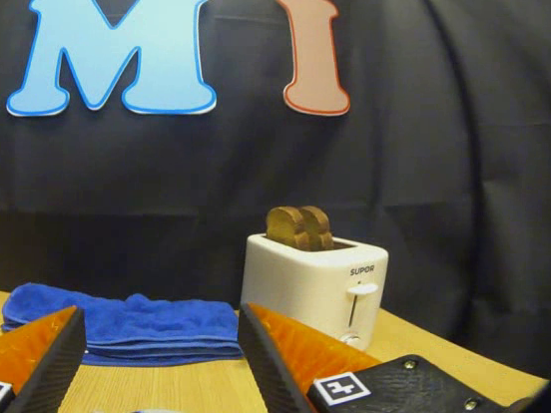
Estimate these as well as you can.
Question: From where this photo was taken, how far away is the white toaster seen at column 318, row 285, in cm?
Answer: 33.3 cm or so.

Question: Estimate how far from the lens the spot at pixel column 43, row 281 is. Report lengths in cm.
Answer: Roughly 41.9 cm from the viewpoint.

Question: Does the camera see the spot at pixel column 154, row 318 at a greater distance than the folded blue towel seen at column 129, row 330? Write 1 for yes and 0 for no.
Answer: 1

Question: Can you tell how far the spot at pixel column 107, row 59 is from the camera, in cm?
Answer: Approximately 41.5 cm.

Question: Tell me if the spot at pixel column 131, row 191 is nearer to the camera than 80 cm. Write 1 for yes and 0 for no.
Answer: 1

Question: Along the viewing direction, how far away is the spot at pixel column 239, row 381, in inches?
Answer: Close to 12.7 in.

